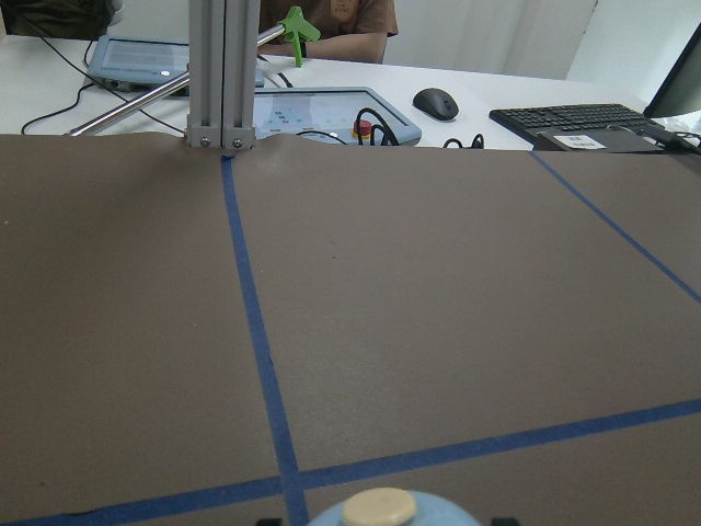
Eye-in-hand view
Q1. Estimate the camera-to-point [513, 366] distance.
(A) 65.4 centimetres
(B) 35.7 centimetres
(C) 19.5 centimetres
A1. (B)

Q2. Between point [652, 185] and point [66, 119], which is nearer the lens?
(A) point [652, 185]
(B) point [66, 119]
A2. (A)

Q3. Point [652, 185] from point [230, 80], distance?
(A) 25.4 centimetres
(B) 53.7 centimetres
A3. (B)

